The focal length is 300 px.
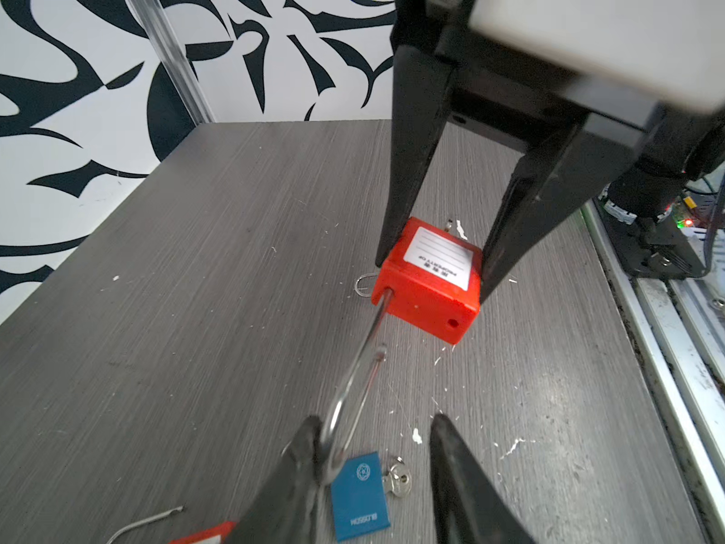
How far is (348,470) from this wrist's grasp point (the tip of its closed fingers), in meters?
0.17

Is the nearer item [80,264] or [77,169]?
[80,264]

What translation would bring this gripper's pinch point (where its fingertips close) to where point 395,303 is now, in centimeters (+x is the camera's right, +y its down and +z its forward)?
(1.0, -3.6, 2.4)

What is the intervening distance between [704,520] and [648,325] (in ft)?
0.47

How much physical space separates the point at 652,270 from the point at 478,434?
0.808ft

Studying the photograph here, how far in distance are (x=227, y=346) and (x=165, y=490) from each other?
119 millimetres

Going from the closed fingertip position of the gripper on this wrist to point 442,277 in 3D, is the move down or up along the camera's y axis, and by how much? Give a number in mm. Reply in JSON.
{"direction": "up", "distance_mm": 45}

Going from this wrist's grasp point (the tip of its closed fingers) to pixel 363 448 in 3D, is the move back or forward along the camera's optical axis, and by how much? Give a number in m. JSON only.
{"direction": "forward", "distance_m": 0.163}

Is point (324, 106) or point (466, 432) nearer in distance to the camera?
point (466, 432)

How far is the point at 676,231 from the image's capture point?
1.076 ft

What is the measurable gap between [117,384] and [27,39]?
1.537 ft

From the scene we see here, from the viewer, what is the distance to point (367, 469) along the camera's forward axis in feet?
0.77

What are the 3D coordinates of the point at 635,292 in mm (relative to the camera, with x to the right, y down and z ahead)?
(290, 20, 312)

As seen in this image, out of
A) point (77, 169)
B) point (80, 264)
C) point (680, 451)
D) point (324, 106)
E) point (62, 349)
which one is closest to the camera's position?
point (680, 451)

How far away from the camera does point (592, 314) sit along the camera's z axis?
0.30 m

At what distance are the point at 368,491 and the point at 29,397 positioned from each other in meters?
0.36

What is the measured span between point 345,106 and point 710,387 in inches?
26.65

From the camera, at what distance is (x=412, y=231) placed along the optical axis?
0.13 m

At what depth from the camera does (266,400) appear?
0.29m

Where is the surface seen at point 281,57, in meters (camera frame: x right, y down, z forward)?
(-0.162, -0.405, 0.605)

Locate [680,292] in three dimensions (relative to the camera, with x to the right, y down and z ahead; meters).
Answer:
(0.324, 0.020, 0.296)

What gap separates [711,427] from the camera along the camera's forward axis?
23.0cm

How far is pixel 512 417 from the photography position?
0.26 metres

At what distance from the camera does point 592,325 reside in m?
0.29

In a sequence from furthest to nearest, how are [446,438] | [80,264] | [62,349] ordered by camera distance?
[80,264] > [62,349] > [446,438]

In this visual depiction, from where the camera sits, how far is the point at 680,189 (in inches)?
12.17

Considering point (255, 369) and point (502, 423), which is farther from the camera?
point (255, 369)
